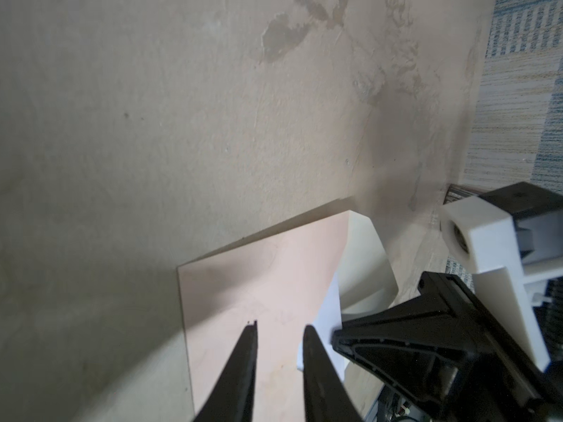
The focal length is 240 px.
distance from camera to the spot at (138, 159) = 7.4 centimetres
Euclidean the spot at (138, 159)–the white bracket located at (496, 248) = 16.2 centimetres
farther one between the white bracket located at (496, 248) and the spot at (309, 344) = the white bracket located at (496, 248)
the spot at (154, 68) depth (from camera) = 7.2 centimetres
farthest of the spot at (248, 232) and the spot at (108, 180) = the spot at (248, 232)
shallower of the spot at (196, 291) and the spot at (155, 133) = the spot at (155, 133)
straight-line distance the spot at (108, 180) to the spot at (196, 291) = 5.1 centimetres
